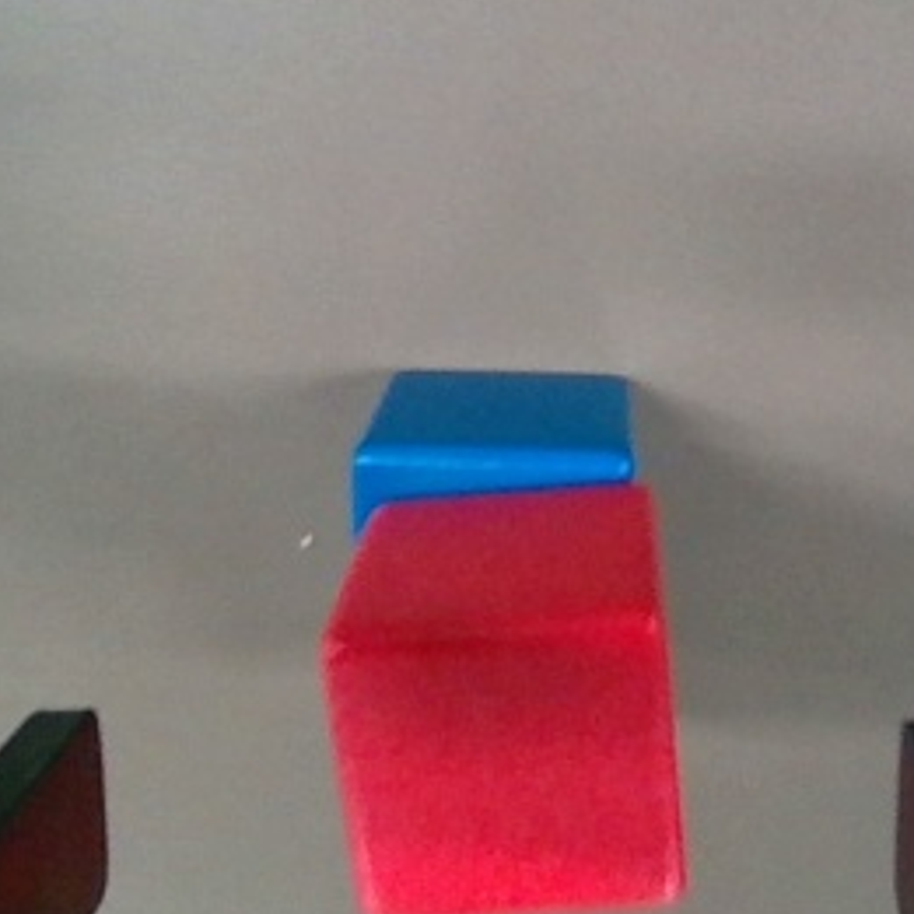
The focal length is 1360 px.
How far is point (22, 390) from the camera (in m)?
0.28
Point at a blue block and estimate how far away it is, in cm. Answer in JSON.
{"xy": [492, 432], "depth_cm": 24.2}
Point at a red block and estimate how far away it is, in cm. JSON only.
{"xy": [506, 702], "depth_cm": 18.7}
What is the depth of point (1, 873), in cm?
12.4
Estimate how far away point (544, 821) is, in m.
0.19
